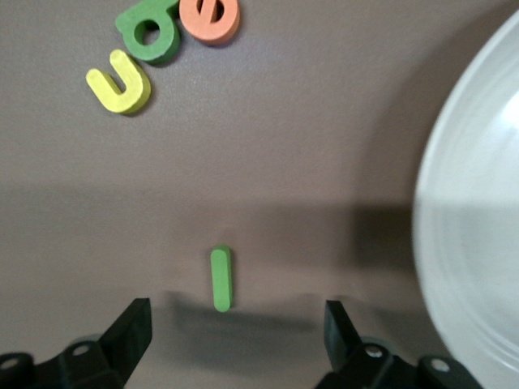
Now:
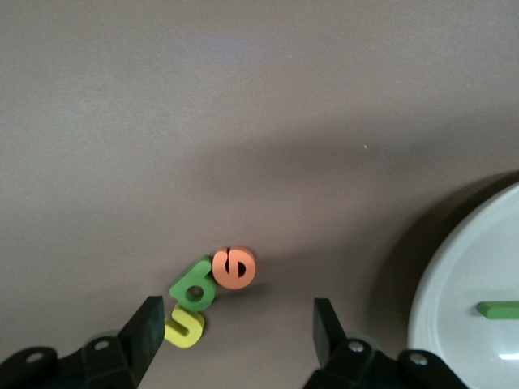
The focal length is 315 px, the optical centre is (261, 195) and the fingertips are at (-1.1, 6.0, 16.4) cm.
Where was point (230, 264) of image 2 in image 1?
[205, 1]
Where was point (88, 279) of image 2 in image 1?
out of view
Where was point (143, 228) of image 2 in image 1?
out of view
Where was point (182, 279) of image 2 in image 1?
[135, 6]
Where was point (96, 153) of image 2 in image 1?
out of view
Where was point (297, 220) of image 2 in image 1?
out of view
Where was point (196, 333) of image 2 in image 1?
[135, 92]
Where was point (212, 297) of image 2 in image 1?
[169, 42]
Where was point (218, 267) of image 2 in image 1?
[188, 1]
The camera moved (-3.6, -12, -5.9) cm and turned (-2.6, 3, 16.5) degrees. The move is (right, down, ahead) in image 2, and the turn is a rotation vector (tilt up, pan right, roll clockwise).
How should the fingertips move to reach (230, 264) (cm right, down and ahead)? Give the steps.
Match in image 1: (205, 1)
Lens distortion: small
Without the rotation = (205, 1) rotated by (2.6, -3, -16.5) degrees = (129, 5)
Parallax in y = 5 − 264 = -259 px
Pixels from centre = 5 − 195 = -190 px
Depth = (focal length × move down − pixels from centre × move ahead) ÷ parallax = (315 × (-12) − (-190) × (-5.9)) ÷ (-259) = (-3780 − 1121) ÷ (-259) = -4901 ÷ (-259) = 18.9 cm
Right of the camera = (x − centre x) × depth ÷ focal length = (230 − 261) × 18.9 ÷ 315 = -1.9 cm
Down from the camera = (y − centre y) × depth ÷ focal length = (264 − 195) × 18.9 ÷ 315 = 4.1 cm
From the fingertips = (right, down, depth) − fingertips = (-1.9, 4.1, 18.9) − (-1.1, 6.0, 16.4) = (-0.8, -1.9, 2.5) cm
Would the fingertips close on that exact spot? no
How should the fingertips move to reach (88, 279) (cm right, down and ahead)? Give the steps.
Match in image 1: out of view, so can't triangulate
Depth by eye ≈ 19.6 cm
Right of the camera ≈ -10.9 cm
Down from the camera ≈ 5.3 cm
From the fingertips = (right, down, depth) − fingertips = (-10.9, 5.3, 19.6) − (-1.1, 6.0, 16.4) = (-9.8, -0.7, 3.2) cm
Would the fingertips close on that exact spot? no
